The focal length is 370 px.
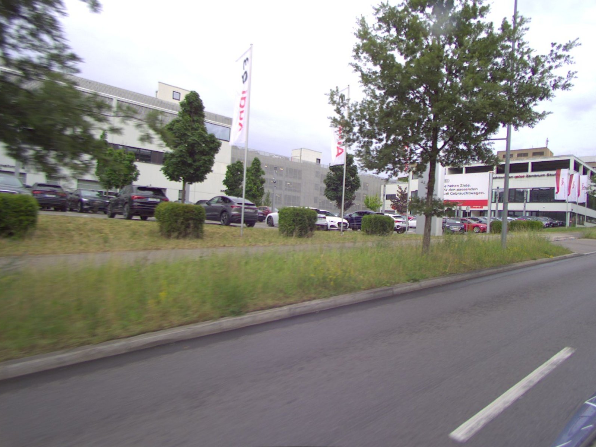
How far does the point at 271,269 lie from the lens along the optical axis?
7497 mm

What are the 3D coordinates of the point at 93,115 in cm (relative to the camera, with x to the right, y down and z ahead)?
(-271, -138, 491)

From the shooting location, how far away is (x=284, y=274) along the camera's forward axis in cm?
721

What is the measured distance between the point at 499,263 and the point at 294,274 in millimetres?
7527

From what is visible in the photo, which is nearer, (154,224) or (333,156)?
(154,224)

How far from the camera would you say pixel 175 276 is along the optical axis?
6405mm

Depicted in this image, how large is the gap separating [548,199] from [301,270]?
7113cm

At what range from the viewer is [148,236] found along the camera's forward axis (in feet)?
42.4

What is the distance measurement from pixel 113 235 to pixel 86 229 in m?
0.89

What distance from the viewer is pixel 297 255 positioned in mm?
9383

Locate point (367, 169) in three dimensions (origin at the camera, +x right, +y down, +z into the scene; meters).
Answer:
(2.28, -1.72, 12.16)

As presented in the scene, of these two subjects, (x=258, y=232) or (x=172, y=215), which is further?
(x=258, y=232)

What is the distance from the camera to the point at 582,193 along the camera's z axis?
51.0 m

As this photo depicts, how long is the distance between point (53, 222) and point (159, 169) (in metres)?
8.01

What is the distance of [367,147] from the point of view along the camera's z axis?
11.2 metres

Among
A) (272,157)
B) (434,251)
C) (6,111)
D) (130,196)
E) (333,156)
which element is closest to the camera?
(6,111)

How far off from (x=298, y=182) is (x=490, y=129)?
220ft

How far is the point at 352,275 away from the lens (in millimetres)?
7980

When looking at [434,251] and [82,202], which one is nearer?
[434,251]

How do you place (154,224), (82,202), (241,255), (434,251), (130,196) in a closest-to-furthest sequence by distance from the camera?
(241,255) < (434,251) < (154,224) < (130,196) < (82,202)

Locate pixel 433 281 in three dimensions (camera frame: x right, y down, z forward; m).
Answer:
(3.14, 1.30, 8.56)

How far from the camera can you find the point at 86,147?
596 centimetres

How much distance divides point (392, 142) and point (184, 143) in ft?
38.2
